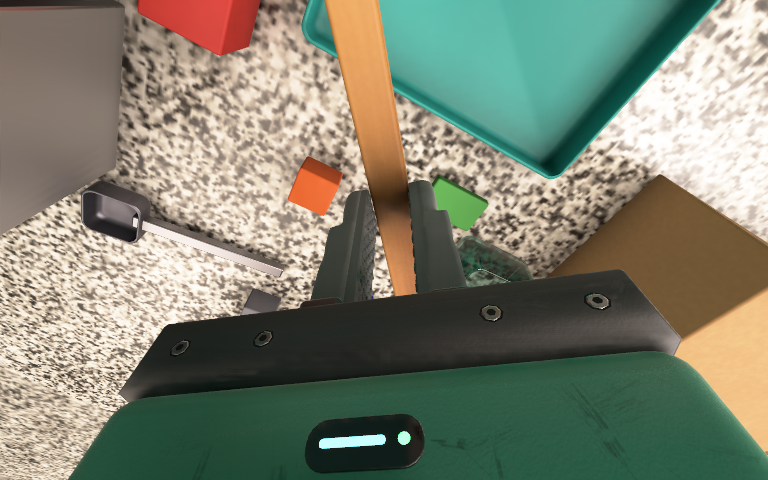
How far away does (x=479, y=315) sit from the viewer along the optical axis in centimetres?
7.1

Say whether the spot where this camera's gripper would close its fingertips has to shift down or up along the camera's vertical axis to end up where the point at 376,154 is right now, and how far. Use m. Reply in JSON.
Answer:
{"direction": "up", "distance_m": 0.019}

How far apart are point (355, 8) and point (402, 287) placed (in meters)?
0.13

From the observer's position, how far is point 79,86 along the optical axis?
0.23 m

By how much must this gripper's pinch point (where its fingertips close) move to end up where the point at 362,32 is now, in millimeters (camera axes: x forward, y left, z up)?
(-42, 12, 57)

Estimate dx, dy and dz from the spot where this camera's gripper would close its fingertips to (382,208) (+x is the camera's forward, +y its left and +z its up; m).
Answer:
(-0.002, 0.005, -0.002)

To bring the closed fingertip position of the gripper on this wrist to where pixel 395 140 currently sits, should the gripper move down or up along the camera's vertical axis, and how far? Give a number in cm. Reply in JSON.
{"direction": "up", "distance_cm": 2.4}

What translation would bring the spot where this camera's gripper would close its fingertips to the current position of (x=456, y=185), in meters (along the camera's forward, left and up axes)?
(0.142, -0.061, 0.031)

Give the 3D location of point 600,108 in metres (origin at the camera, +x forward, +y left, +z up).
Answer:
(0.257, -0.164, 0.099)

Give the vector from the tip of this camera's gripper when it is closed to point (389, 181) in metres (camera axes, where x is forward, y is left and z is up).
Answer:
(-0.010, 0.001, 0.009)

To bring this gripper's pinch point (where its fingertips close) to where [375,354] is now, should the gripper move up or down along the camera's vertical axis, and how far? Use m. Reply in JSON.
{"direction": "down", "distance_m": 0.040}

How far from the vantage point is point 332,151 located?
0.30 meters

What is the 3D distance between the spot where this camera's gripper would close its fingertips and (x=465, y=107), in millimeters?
150

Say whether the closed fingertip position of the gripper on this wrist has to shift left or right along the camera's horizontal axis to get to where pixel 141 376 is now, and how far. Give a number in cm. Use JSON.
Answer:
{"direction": "left", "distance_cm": 5.7}

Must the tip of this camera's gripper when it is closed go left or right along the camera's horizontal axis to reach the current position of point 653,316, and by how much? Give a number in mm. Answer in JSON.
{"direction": "right", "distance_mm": 46}

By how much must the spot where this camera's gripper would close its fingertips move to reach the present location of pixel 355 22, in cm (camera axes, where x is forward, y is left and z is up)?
(-4.4, 1.4, 5.9)

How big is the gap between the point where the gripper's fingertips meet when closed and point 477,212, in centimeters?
17.3

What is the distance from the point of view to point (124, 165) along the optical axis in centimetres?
31.4
